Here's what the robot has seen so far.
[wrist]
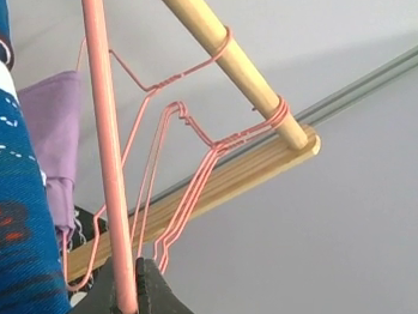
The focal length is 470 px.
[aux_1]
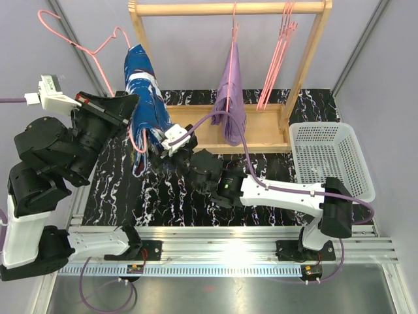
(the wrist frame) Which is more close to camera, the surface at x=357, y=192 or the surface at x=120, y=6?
The surface at x=120, y=6
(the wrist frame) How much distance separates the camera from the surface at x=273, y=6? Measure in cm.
82.6 centimeters
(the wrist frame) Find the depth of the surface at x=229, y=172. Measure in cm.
70.4 centimeters
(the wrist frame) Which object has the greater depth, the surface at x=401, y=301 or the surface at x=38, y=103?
The surface at x=401, y=301
